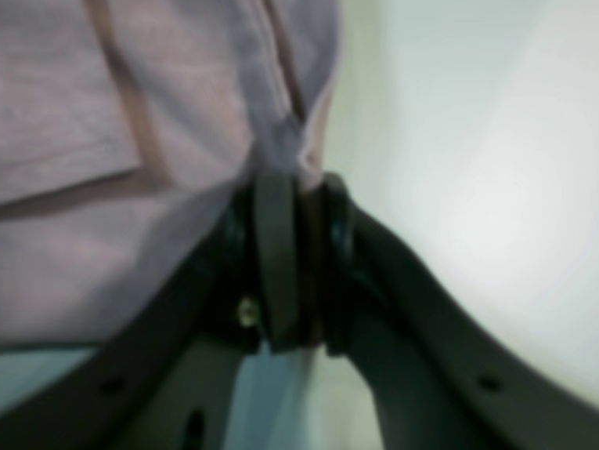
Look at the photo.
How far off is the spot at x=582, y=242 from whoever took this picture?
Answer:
11 cm
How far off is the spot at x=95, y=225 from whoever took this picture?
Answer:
11 cm
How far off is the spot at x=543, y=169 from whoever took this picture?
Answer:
11 cm
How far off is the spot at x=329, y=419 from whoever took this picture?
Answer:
11 cm
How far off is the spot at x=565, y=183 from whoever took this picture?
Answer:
11 cm
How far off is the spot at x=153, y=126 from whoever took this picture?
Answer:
11 cm
